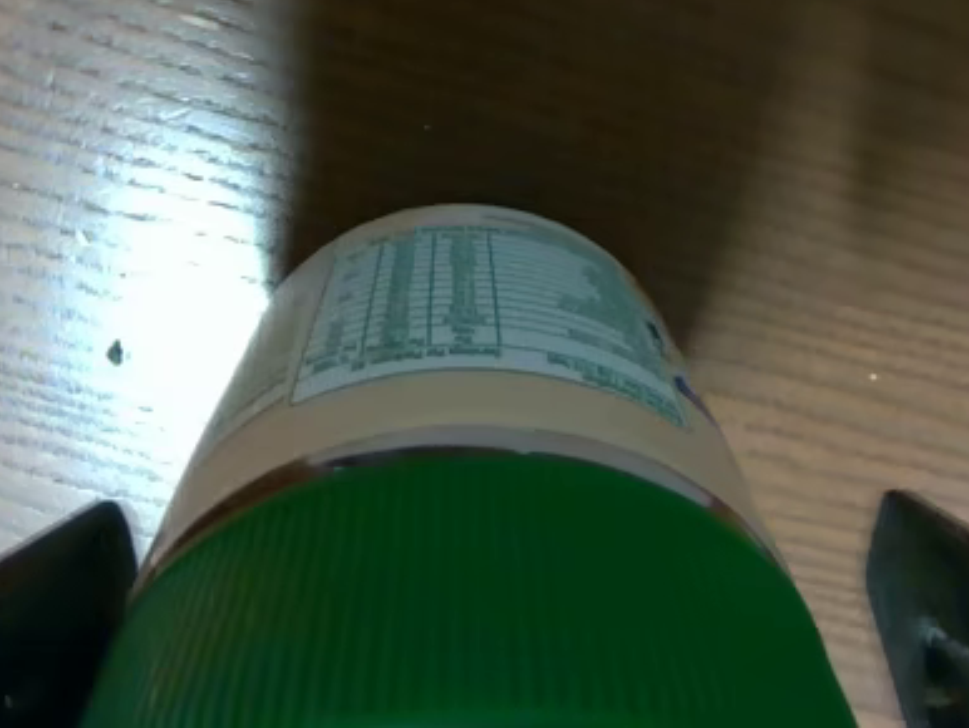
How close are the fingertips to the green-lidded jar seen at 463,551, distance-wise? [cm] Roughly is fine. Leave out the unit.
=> 4
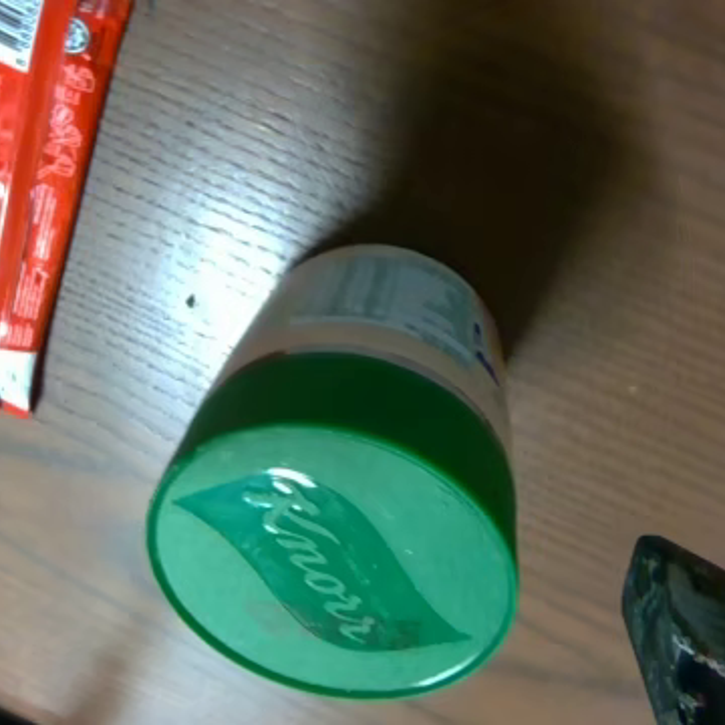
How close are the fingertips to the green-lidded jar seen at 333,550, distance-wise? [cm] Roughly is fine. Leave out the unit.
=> 2
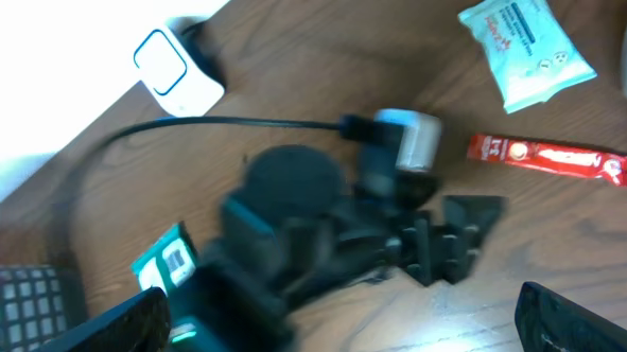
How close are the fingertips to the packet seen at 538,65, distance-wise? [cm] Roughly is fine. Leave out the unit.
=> 37
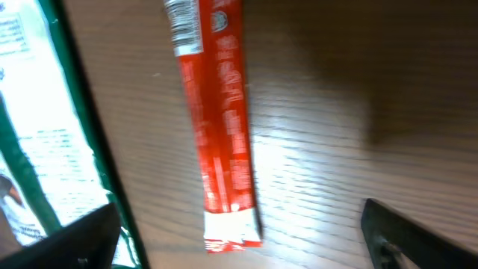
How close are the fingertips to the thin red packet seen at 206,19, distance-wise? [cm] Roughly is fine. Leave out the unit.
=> 9
